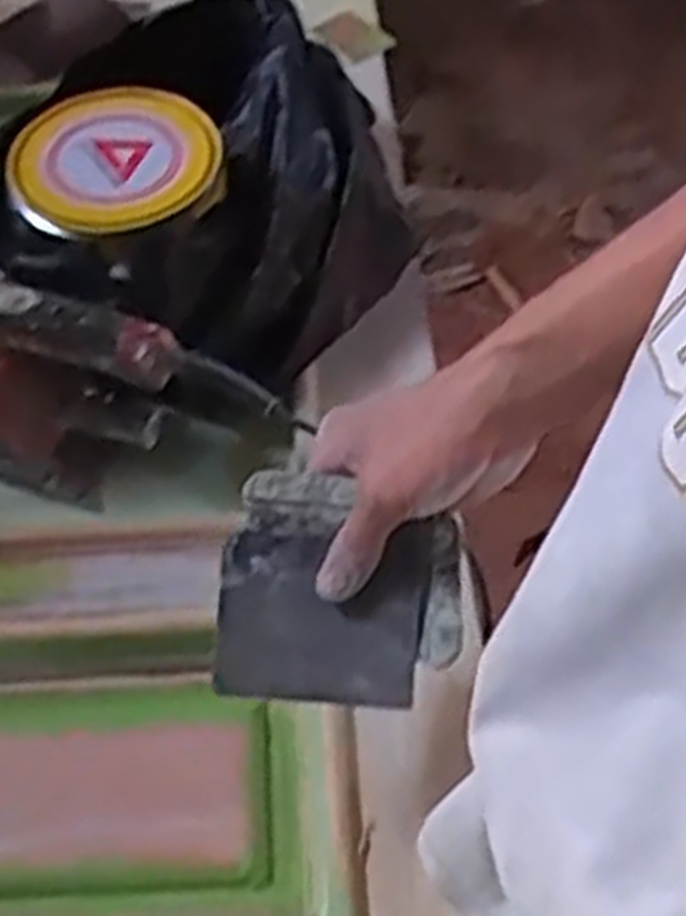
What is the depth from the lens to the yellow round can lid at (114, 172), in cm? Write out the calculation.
Edge pixels: (5, 184), (222, 138)
True size across the view ≈ 15.5 cm
Apparent size = √((222 − 5)² + (184 − 138)²) = 222 px
Focal length ≈ 1210 px
Depth = focal length × true size / apparent size = 1210 × 15.5 / 222 = 84.5 cm
